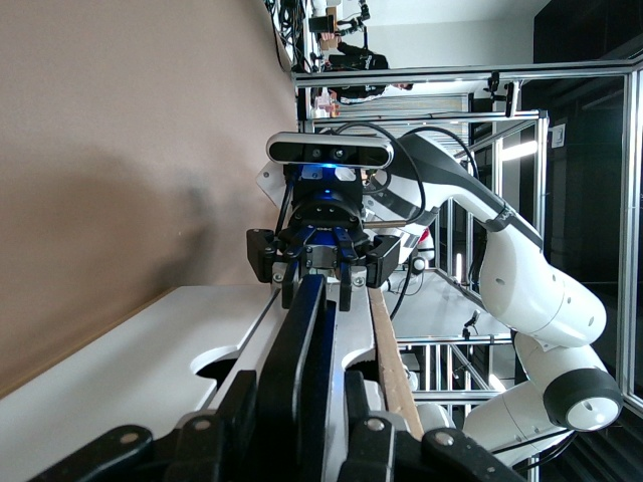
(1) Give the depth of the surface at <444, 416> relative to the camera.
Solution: 837 mm
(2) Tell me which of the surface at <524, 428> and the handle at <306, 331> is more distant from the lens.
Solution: the surface at <524, 428>
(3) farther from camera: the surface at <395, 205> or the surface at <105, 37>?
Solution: the surface at <395, 205>
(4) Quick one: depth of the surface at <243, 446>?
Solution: 131 mm
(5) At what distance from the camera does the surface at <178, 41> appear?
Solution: 437 mm
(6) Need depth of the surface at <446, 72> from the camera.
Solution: 1387 mm
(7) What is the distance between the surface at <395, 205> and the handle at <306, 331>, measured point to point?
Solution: 439 mm
